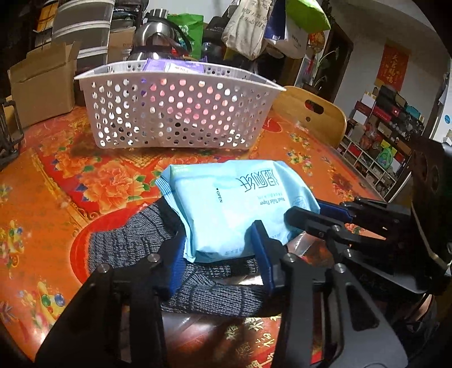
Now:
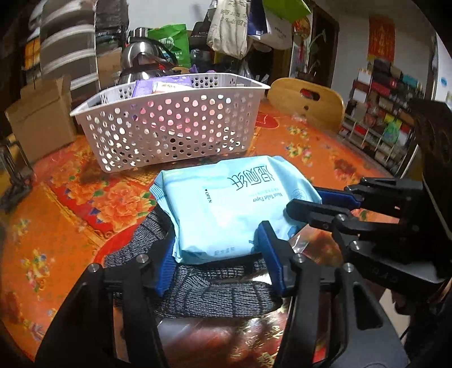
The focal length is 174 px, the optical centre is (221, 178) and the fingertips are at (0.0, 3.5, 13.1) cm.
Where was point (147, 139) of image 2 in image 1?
[151, 119]
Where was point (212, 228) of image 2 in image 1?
[224, 228]
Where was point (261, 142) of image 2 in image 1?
[264, 144]
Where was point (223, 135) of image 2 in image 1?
[230, 129]
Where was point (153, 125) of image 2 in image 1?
[160, 104]
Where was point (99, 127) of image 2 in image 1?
[102, 97]
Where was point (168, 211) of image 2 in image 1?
[176, 209]
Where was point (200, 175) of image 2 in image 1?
[211, 174]
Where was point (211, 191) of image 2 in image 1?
[222, 191]
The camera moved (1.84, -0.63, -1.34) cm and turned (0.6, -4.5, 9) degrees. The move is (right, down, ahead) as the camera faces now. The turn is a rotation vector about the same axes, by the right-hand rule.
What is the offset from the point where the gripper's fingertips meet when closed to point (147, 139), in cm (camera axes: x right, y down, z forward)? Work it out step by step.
Same point in image 1: (151, 119)
Lens distortion: too large to triangulate
Depth by eye ≈ 22.6 cm
Right of the camera ≈ -10.4 cm
Down from the camera ≈ -5.6 cm
From the fingertips = (right, down, depth) - fingertips = (-10.4, -5.6, 22.6) - (0.0, 3.5, 13.1) = (-10.4, -9.1, 9.5) cm
Between the fingers? no
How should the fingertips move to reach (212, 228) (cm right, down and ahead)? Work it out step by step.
Same point in image 1: (224, 228)
Lens distortion: small
Corrected for the turn = (224, 228) rotated by (-0.6, 4.5, -9) degrees = (246, 228)
Shift in x = 246 - 212 = 34 px
Pixels from centre = 246 - 221 = 25 px
Depth = (focal length · move right - pixels from centre · move ahead) / shift = (174 · 1.84 - 25 · (-1.34)) / 34 = (320.16 - (-33.5)) / 34 = 353.66 / 34 = 10.4 cm
Right of the camera = (x - centre x) · depth / focal length = (212 - 221) · 10.4 / 174 = -0.5 cm
Down from the camera = (y - centre y) · depth / focal length = (228 - 178) · 10.4 / 174 = 3.0 cm
From the fingertips = (right, down, depth) - fingertips = (-0.5, 3.0, 10.4) - (0.0, 3.5, 13.1) = (-0.5, -0.5, -2.7) cm
Between the fingers? maybe
